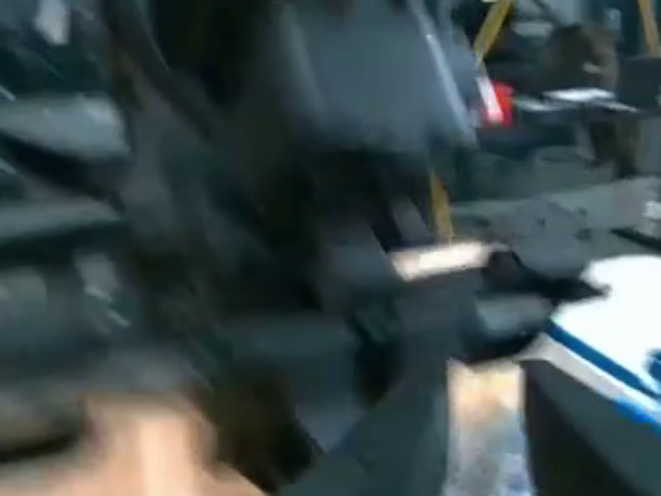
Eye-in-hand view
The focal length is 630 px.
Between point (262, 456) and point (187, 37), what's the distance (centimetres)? 11.7 cm
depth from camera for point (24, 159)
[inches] 38.8 in
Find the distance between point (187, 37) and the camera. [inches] 7.3 in
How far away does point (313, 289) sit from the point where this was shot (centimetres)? 17.2 cm
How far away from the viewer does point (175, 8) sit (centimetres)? 18.3 cm
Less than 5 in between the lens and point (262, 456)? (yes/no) no
